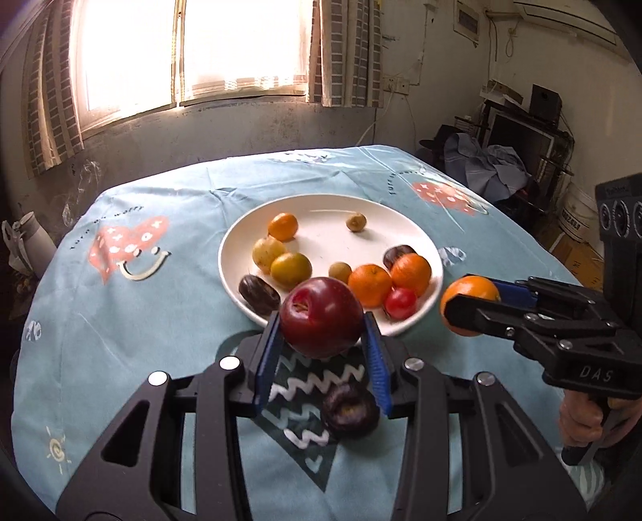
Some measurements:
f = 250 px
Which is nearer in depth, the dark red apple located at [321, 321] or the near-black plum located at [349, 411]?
dark red apple
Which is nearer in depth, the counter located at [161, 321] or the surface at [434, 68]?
counter located at [161, 321]
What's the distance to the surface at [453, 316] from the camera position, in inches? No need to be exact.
5
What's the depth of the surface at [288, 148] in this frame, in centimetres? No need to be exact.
105
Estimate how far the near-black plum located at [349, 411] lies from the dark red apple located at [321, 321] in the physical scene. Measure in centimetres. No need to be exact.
10
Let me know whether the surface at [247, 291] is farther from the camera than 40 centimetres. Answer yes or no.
No
